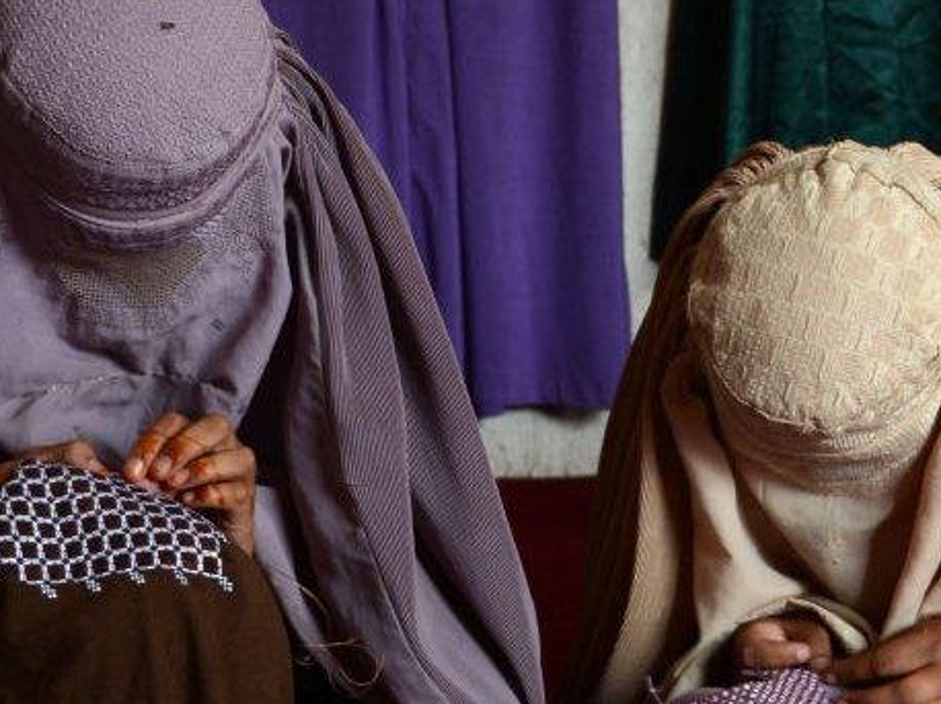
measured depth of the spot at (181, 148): 2.21 m
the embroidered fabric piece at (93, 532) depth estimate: 2.06 m
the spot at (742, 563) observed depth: 2.50 m
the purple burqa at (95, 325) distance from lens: 2.29 m
